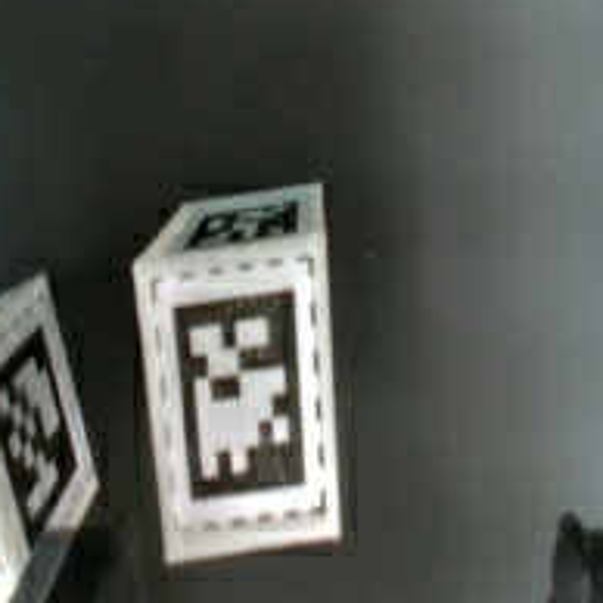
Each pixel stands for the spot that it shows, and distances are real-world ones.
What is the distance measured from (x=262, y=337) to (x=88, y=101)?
0.053 metres

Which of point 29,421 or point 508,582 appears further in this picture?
point 508,582

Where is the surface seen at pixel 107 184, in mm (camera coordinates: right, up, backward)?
(-42, 14, -108)

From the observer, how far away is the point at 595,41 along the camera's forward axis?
10.3 centimetres

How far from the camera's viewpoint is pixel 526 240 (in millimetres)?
109

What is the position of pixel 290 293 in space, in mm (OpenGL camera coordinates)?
(-2, 1, -80)

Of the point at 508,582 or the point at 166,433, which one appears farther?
the point at 508,582

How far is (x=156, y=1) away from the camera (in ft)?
0.337

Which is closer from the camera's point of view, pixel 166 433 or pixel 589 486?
pixel 166 433

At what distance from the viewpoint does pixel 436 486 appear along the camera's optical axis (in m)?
0.118

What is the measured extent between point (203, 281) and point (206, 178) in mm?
31

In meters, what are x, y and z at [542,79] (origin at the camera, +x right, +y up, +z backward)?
(0.051, 0.027, -0.104)

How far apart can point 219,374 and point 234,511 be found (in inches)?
0.56

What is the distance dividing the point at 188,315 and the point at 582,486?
9.7cm

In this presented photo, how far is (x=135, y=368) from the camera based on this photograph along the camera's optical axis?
0.376ft

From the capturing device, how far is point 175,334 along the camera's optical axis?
0.081 metres

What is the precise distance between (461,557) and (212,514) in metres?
0.067

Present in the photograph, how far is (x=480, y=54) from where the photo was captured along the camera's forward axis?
0.339 feet

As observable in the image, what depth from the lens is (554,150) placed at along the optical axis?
10.6 cm

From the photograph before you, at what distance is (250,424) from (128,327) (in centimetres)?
4.3

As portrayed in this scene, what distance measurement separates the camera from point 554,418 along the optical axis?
4.53 inches
